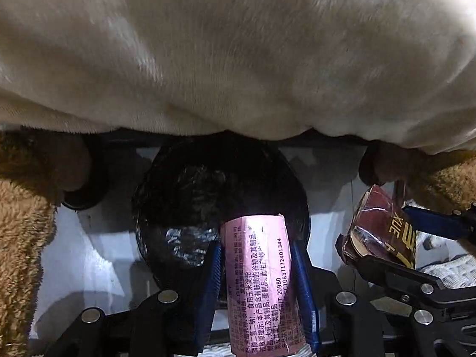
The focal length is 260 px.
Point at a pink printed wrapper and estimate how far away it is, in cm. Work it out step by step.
Location: (260, 282)
Edges: (226, 292), (292, 282)
Apparent span = √((292 − 226)² + (292 − 282)²) = 67 px
True span ≈ 2.7 cm
Distance from the camera = focal length × true span ÷ apparent span = 260 × 2.7 ÷ 67 = 10.5 cm
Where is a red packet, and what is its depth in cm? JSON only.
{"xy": [381, 235], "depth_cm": 14.7}
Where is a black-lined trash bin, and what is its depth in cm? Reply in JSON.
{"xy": [182, 197], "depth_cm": 42.8}
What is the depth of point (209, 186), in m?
0.448
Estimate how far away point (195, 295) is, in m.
0.080
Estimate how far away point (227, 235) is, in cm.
10.8
